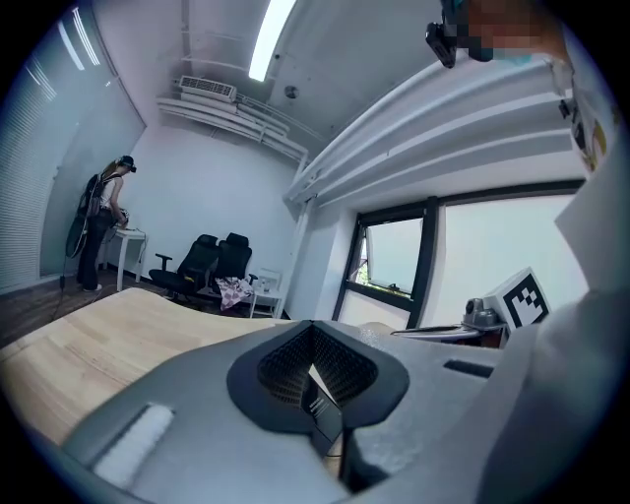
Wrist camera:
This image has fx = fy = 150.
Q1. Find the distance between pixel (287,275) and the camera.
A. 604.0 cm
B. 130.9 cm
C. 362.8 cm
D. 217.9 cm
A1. D. 217.9 cm

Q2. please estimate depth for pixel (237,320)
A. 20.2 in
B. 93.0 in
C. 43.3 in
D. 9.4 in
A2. A. 20.2 in

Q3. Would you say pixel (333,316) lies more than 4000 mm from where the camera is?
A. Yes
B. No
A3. B. No

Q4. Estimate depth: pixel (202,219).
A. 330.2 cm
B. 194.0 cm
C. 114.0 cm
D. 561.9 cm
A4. B. 194.0 cm

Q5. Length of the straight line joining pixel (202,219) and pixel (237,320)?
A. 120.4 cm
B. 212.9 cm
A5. B. 212.9 cm

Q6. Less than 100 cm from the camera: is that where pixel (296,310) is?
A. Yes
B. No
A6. B. No

